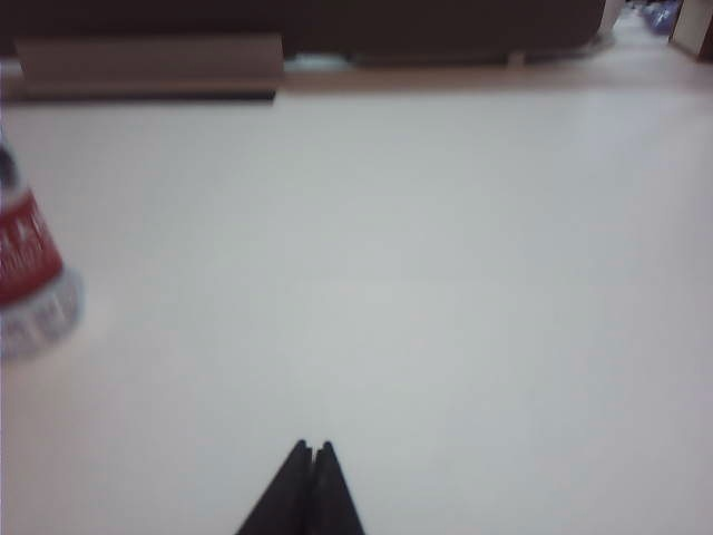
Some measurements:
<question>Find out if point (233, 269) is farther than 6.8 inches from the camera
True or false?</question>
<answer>True.</answer>
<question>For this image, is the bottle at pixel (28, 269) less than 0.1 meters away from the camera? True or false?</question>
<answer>False.</answer>
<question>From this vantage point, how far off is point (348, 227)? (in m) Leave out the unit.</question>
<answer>0.40</answer>
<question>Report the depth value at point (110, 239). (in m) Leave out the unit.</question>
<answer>0.40</answer>
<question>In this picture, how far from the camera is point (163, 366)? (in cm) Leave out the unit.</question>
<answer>29</answer>
